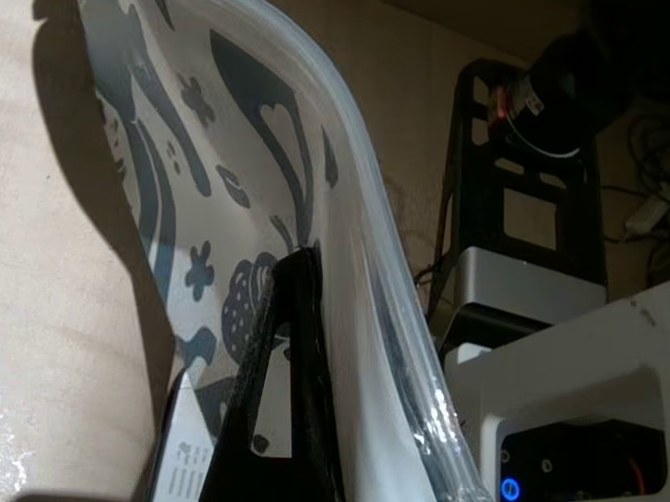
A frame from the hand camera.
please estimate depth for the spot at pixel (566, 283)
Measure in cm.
The spot at pixel (566, 283) has a depth from the camera of 55.3 cm.
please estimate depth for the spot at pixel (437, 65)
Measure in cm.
The spot at pixel (437, 65) has a depth from the camera of 153.9 cm.
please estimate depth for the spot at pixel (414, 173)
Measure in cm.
The spot at pixel (414, 173) has a depth from the camera of 137.4 cm.
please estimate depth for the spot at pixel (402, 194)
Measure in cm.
The spot at pixel (402, 194) has a depth from the camera of 133.2 cm.
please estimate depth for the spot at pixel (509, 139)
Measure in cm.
The spot at pixel (509, 139) has a depth from the camera of 59.5 cm.
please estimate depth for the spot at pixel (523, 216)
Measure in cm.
The spot at pixel (523, 216) has a depth from the camera of 58.3 cm.
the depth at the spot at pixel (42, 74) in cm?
The spot at pixel (42, 74) appears at a camera distance of 22.1 cm.
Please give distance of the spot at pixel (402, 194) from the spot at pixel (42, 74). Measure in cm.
From the spot at pixel (402, 194) to the spot at pixel (42, 74) it is 114.0 cm.
